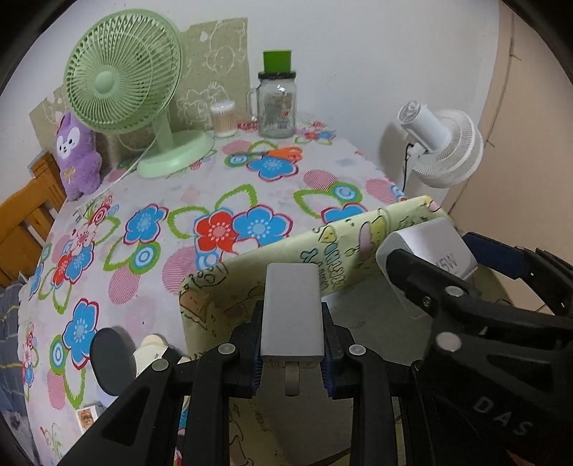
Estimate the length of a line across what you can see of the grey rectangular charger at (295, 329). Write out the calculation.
Real span ≈ 2.5 cm
Endpoints: (261, 329), (323, 329)
Apparent span = 323 - 261 = 62 px
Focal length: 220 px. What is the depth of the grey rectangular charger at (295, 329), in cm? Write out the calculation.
Distance = focal length · real span / apparent span = 220 · 2.5 / 62 = 8.9 cm
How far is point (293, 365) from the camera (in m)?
0.08
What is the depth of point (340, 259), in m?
0.15
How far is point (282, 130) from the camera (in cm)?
38.7
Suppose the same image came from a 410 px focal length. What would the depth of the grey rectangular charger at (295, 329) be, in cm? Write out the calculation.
Distance = focal length · real span / apparent span = 410 · 2.5 / 62 = 16.5 cm
